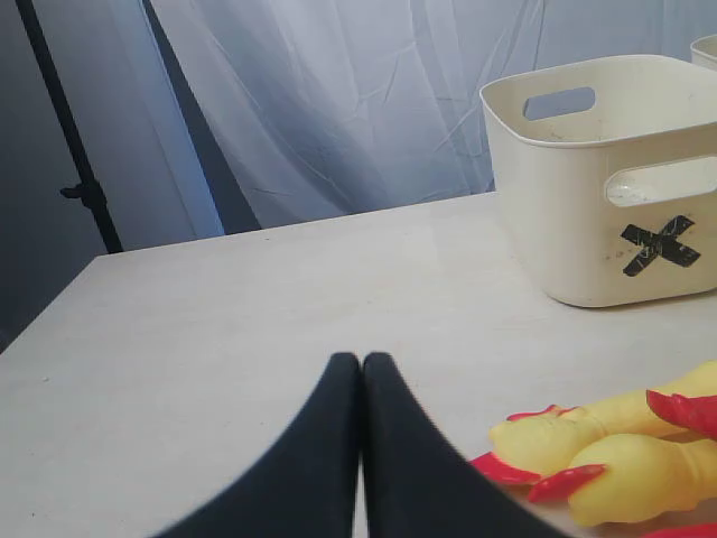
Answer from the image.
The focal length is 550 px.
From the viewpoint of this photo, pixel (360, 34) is 78 cm away.
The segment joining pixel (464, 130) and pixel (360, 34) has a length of 20 cm.
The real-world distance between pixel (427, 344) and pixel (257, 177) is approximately 62 cm.
